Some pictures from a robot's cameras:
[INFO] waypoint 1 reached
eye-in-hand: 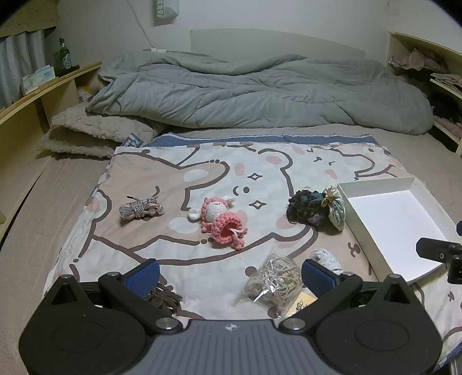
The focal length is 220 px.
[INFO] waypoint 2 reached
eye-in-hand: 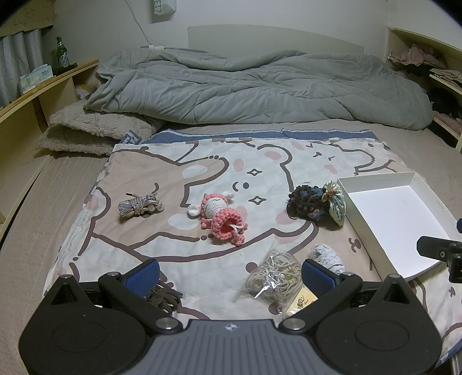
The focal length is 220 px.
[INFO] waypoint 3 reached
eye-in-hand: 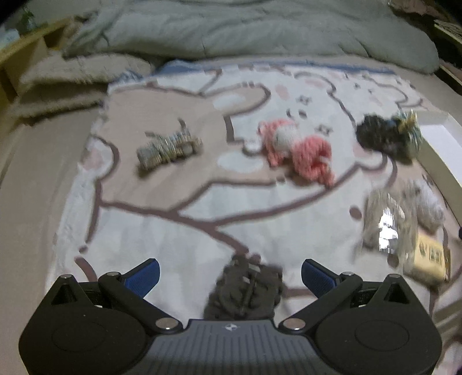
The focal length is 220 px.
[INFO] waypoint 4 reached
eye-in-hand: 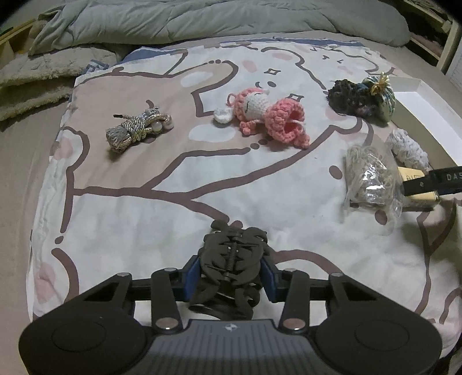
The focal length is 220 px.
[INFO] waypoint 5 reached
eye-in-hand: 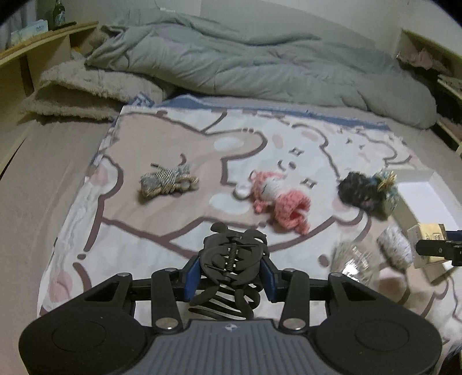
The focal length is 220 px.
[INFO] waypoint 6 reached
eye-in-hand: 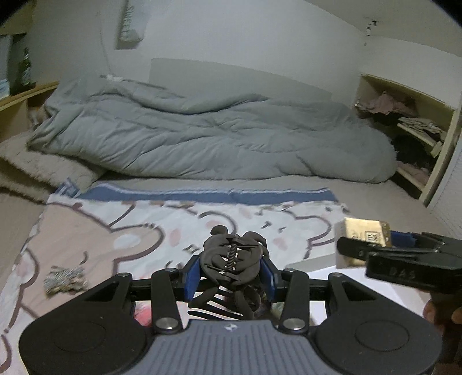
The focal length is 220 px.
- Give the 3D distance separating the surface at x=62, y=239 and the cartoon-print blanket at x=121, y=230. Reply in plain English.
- Straight-line distance, the surface at x=62, y=239 to the cartoon-print blanket at x=121, y=230: 15.8 cm.
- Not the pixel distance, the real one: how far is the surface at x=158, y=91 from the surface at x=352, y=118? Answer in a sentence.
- The 3D distance between the surface at x=158, y=91 and the surface at x=352, y=118 comes to 119.0 cm.
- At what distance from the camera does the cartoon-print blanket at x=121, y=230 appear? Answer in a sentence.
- The depth of the cartoon-print blanket at x=121, y=230 is 47.5 cm.
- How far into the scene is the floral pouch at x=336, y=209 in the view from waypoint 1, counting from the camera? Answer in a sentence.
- The distance between the lens and the floral pouch at x=336, y=209 in the view from waypoint 1 is 37.3 cm.
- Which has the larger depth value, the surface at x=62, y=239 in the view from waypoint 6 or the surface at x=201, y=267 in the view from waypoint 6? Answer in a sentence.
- For the surface at x=62, y=239 in the view from waypoint 6 versus the surface at x=201, y=267 in the view from waypoint 6, the deeper object is the surface at x=62, y=239 in the view from waypoint 6.
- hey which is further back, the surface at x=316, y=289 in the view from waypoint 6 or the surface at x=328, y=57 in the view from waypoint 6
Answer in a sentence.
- Seen from the camera, of the surface at x=316, y=289 in the view from waypoint 6 and the surface at x=328, y=57 in the view from waypoint 6 the further one is the surface at x=328, y=57 in the view from waypoint 6.
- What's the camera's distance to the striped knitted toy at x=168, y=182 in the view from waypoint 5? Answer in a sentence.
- In camera coordinates, the striped knitted toy at x=168, y=182 in the view from waypoint 5 has a depth of 33.9 cm.
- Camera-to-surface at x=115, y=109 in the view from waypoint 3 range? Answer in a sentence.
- The z-distance from the camera to the surface at x=115, y=109 in the view from waypoint 3 is 35.9 cm.
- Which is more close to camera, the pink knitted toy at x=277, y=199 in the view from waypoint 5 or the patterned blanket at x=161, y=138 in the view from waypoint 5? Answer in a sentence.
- In the comparison between the pink knitted toy at x=277, y=199 in the view from waypoint 5 and the patterned blanket at x=161, y=138 in the view from waypoint 5, the closer to the camera is the pink knitted toy.
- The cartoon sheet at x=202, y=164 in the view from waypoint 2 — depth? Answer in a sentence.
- The cartoon sheet at x=202, y=164 in the view from waypoint 2 appears at a camera distance of 56.8 cm.
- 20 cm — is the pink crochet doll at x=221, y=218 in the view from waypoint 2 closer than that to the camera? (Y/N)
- N.
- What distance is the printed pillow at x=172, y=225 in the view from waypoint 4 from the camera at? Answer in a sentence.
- The printed pillow at x=172, y=225 in the view from waypoint 4 has a depth from the camera of 21.8 cm.
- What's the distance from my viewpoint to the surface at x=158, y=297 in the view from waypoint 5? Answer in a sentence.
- The depth of the surface at x=158, y=297 in the view from waypoint 5 is 7.6 cm.
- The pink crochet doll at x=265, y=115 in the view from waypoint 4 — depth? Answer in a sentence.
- Along the camera's viewing axis, the pink crochet doll at x=265, y=115 in the view from waypoint 4 is 25.0 cm out.
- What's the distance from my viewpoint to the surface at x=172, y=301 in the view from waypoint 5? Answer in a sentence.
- The surface at x=172, y=301 in the view from waypoint 5 has a depth from the camera of 7.5 cm.
